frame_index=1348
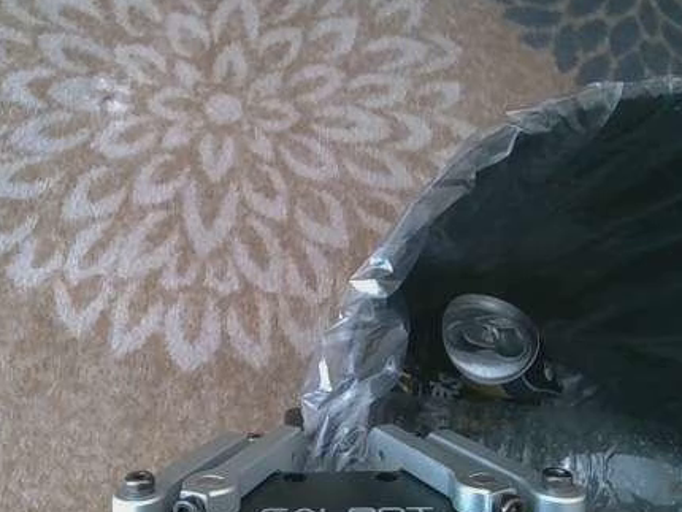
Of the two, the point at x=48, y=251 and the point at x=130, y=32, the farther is the point at x=130, y=32.
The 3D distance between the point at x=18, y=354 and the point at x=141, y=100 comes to 0.227 m.
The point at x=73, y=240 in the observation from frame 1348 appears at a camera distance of 0.455 m.
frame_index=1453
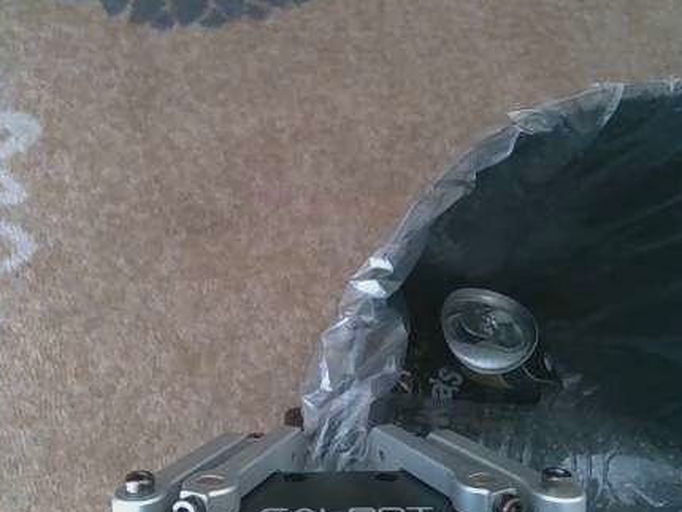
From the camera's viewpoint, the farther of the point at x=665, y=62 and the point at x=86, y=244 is the point at x=665, y=62.
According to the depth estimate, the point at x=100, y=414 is 0.412 m from the camera.
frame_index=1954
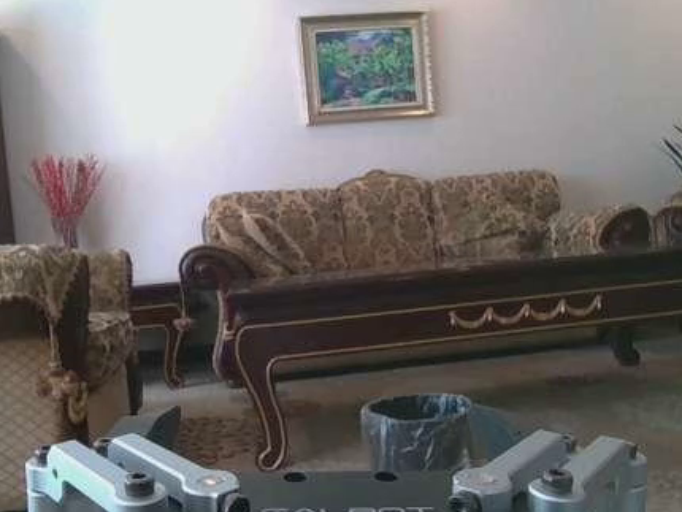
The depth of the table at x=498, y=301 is 1.790 m.
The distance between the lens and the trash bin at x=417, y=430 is 1.159 m.
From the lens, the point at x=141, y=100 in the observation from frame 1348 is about 0.511 m away.
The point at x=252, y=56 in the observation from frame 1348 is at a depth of 0.548 m.
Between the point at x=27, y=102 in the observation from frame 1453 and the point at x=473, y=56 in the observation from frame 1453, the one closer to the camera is the point at x=27, y=102 in the observation from frame 1453.
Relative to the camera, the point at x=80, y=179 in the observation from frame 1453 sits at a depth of 0.464 m.
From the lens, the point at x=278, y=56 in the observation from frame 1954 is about 3.760 m away.
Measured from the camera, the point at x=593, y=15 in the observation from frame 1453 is 0.613 m away.
